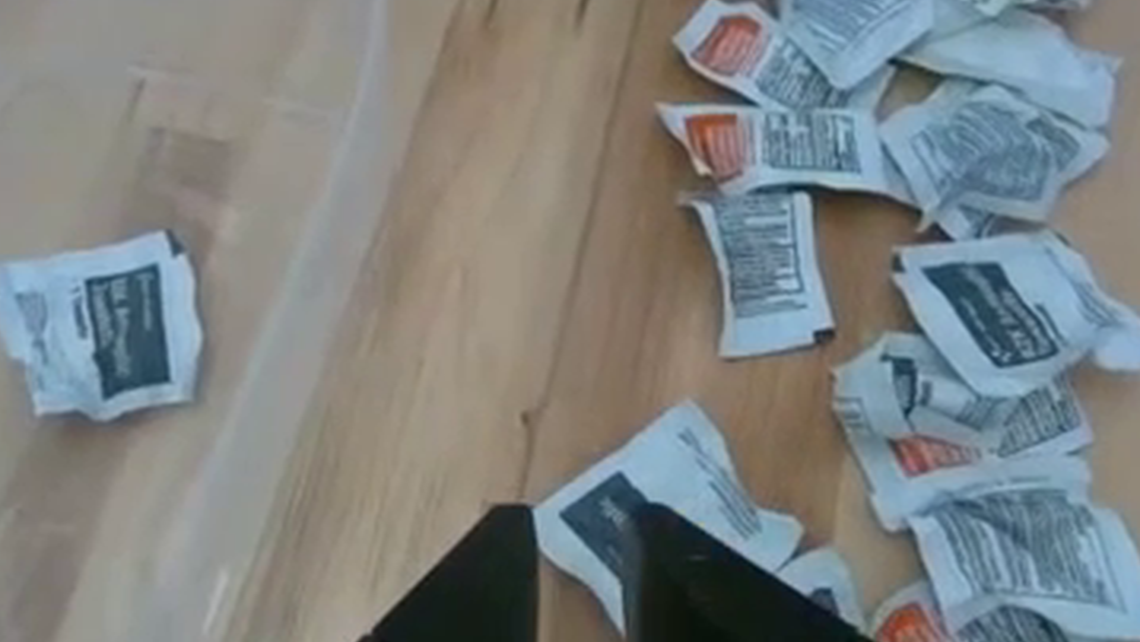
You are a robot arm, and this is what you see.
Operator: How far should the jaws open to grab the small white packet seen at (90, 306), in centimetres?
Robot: It's about 5 cm across.
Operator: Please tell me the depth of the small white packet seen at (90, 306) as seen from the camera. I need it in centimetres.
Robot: The depth is 27 cm.
